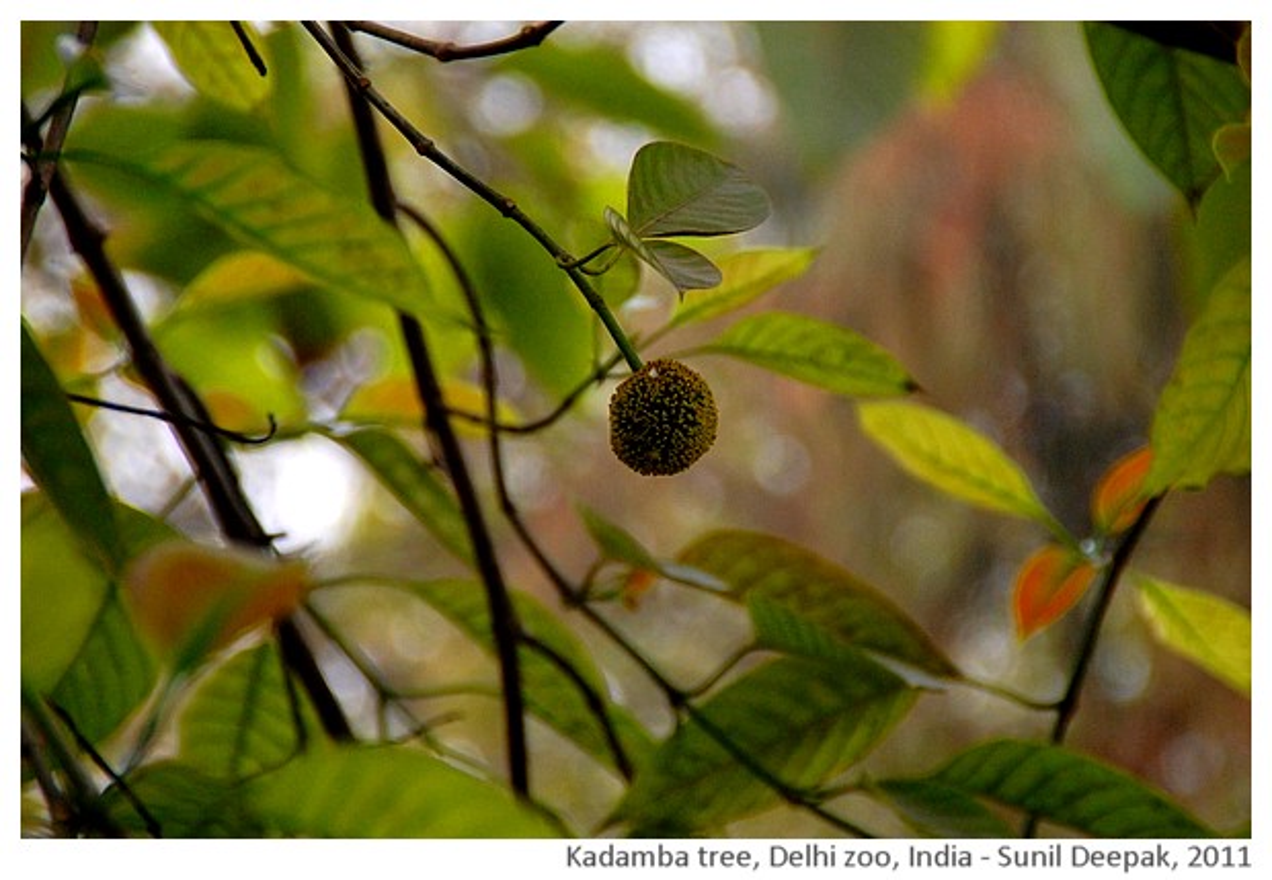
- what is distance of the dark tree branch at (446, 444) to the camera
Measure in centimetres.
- about 71.2cm
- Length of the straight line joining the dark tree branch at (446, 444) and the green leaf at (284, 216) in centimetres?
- about 14.1cm
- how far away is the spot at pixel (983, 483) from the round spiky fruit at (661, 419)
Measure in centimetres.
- about 23.8cm
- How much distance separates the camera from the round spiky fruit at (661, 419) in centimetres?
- about 50.5cm
